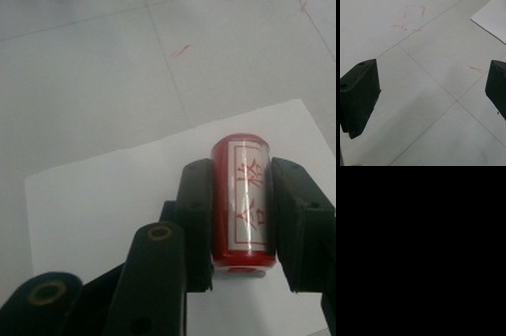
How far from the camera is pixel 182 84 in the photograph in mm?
166

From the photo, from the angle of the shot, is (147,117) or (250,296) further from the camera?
(147,117)

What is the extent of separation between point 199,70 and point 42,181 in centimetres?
9.8

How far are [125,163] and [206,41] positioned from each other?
0.086 m

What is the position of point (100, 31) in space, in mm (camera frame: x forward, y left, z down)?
(185, 39, -80)

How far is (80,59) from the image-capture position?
0.179 meters

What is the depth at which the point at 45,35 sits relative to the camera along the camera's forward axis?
188mm

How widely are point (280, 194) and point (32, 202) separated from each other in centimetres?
11.6

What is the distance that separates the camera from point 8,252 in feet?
0.473

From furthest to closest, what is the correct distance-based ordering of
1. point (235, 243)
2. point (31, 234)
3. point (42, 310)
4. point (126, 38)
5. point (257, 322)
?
point (126, 38)
point (31, 234)
point (257, 322)
point (235, 243)
point (42, 310)

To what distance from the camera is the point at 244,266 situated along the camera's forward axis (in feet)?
0.271

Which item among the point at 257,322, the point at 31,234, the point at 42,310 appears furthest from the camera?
the point at 31,234

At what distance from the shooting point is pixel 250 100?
0.518ft

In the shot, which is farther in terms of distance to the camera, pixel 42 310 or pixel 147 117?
pixel 147 117

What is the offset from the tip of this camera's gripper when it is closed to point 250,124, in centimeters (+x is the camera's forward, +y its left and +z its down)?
(4.3, -1.7, -2.9)

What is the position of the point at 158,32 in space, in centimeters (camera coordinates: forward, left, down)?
(18.0, 0.5, -7.9)

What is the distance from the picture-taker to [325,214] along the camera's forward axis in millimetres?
67

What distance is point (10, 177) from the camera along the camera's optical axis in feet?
0.515

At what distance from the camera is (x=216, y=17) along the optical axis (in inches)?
7.11

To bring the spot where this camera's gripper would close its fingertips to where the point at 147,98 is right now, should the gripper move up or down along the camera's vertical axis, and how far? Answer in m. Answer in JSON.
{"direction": "up", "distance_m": 0.043}

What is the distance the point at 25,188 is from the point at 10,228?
0.019 metres

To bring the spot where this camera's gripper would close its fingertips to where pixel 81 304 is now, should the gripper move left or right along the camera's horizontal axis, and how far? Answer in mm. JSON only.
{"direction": "left", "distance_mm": 42}

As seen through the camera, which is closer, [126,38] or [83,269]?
[83,269]

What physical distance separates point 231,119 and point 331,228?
0.095 m

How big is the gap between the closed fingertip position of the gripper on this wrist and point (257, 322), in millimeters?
59

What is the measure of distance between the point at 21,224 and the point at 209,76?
118 mm

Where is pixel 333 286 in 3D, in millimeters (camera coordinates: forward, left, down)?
(65, -38, 27)
